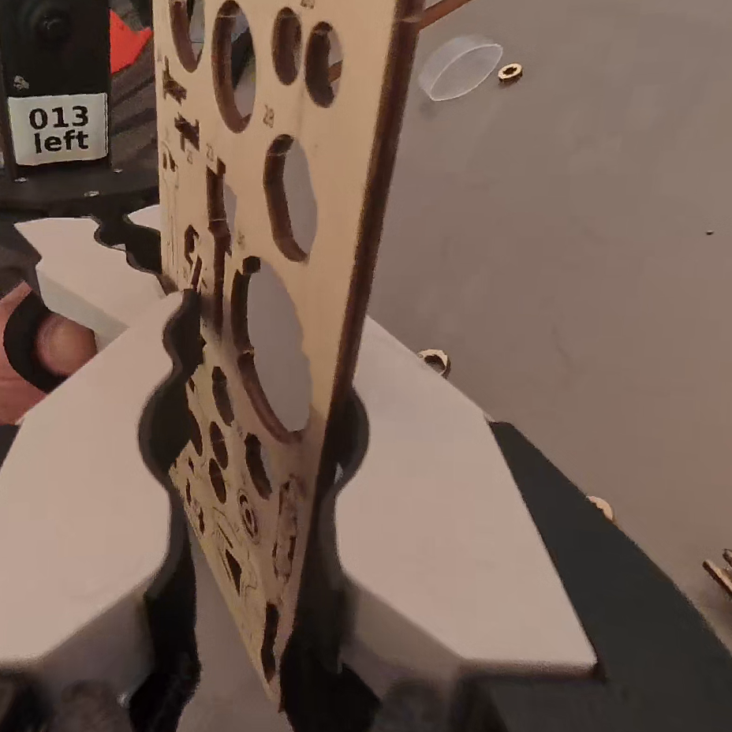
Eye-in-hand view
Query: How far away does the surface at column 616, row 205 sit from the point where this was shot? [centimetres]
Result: Estimated at 28.4 centimetres.
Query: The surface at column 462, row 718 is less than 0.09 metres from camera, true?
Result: Yes
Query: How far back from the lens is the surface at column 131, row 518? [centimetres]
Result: The surface at column 131, row 518 sits about 7.4 centimetres away.
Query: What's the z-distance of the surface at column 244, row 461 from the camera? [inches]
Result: The surface at column 244, row 461 sits about 5.5 inches away.
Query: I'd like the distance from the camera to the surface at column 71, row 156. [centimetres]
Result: Looks like 25.5 centimetres.
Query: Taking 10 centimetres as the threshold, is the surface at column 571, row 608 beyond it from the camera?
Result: No
